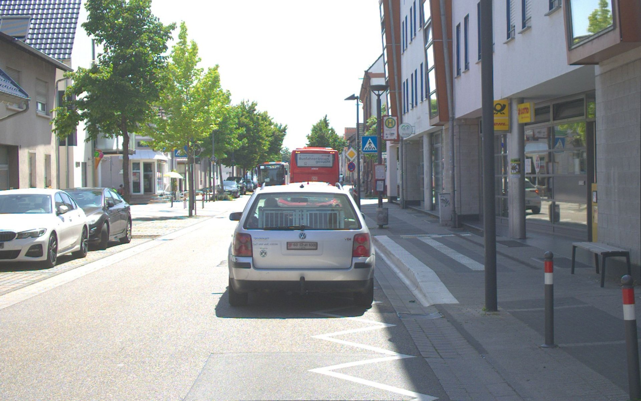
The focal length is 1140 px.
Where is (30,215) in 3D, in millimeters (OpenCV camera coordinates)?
(-5313, 355, 21082)

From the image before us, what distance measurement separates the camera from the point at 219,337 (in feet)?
36.3

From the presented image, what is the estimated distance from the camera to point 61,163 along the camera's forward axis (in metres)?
43.8

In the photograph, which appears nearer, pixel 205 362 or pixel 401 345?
pixel 205 362

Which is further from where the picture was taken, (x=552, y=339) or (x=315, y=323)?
(x=315, y=323)

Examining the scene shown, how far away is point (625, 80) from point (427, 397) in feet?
28.5

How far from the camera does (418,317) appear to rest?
1296 centimetres

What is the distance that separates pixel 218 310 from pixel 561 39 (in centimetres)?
933

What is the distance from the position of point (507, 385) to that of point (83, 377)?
326 centimetres

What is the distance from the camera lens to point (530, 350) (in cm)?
1024

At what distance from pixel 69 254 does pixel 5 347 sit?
10.9 meters

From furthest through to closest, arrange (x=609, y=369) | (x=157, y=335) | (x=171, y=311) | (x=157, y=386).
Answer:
1. (x=171, y=311)
2. (x=157, y=335)
3. (x=609, y=369)
4. (x=157, y=386)

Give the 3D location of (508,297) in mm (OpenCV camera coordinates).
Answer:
(2358, 1235, 14142)

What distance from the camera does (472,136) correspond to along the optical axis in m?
33.3

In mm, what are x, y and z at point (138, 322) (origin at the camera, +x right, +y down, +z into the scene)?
(-1956, 1362, 12405)

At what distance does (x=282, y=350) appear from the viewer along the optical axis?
1026 centimetres

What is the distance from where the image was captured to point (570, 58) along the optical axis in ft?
62.7

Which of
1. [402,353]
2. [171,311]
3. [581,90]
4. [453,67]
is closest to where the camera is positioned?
[402,353]

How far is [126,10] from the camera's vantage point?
32.1 m

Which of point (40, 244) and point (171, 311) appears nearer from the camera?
point (171, 311)

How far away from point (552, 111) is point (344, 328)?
16.7 metres

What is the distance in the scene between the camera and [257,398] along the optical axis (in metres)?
8.01

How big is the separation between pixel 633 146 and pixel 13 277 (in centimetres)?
1010
